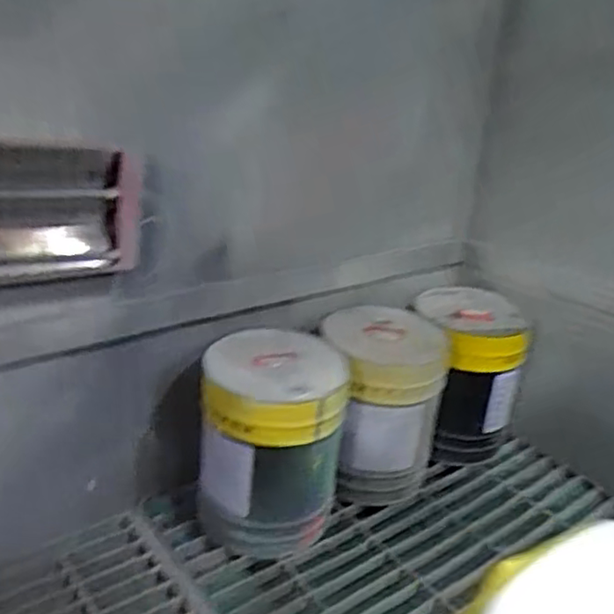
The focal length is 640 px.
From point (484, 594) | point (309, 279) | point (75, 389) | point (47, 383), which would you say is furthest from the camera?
point (309, 279)

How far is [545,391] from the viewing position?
158.7 centimetres

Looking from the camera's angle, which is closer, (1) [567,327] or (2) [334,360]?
(2) [334,360]

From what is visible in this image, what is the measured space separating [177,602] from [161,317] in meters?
0.48

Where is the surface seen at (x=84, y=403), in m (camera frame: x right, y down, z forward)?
(-0.418, 0.180, 1.195)

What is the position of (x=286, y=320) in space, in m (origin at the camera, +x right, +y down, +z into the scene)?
(-0.044, 0.029, 1.366)

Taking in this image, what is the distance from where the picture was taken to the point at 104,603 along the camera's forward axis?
3.475ft

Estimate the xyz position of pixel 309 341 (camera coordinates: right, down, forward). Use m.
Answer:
(0.004, 0.067, 1.221)

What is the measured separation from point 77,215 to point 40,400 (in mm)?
315

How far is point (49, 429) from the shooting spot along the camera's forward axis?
1039 mm

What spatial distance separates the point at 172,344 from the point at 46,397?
0.812 feet

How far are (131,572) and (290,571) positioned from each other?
28.5 centimetres

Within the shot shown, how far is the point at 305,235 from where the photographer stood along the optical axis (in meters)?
1.24

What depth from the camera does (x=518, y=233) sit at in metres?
1.55

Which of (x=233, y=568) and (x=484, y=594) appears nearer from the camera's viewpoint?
(x=484, y=594)

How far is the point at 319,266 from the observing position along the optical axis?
1.29 metres

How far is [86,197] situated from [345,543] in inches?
32.09

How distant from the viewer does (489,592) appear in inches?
13.95

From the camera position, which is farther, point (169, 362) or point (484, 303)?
point (484, 303)

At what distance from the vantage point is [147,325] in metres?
1.13

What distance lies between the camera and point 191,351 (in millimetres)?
1221

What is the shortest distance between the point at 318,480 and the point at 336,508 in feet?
0.65

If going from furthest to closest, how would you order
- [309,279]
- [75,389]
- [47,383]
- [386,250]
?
[386,250], [309,279], [75,389], [47,383]
